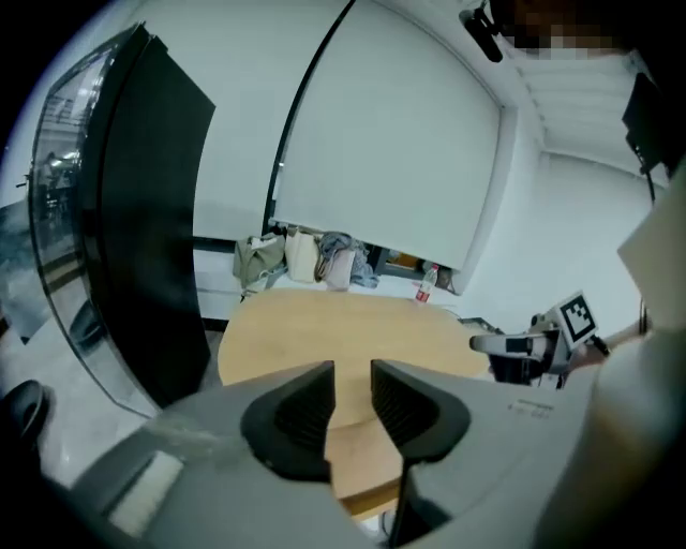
- Which lies at the greater depth: the spot at (256,311) or the spot at (374,268)?
= spot at (374,268)
- what depth is the spot at (384,163) at
(Unit: inches) Leave out the unit.
= 35.7
- Is the spot at (316,318) nearer to the point the photo was taken from than the spot at (448,280)?
= Yep.
